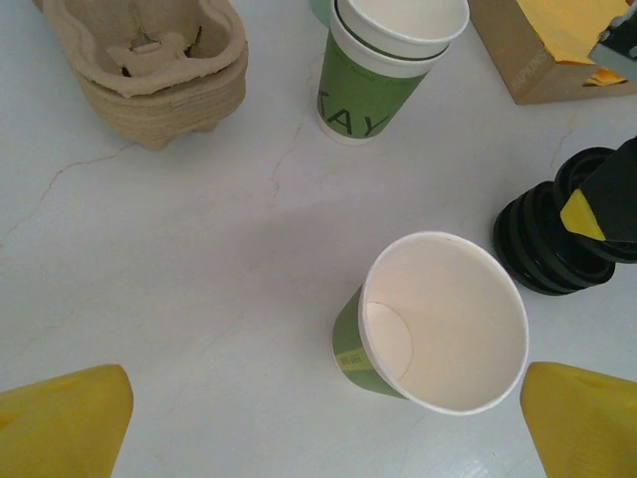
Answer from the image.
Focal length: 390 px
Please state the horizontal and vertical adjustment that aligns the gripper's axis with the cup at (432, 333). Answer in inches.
right by 2.9 inches, down by 4.0 inches
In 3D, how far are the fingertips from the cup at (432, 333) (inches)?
~7.5 inches
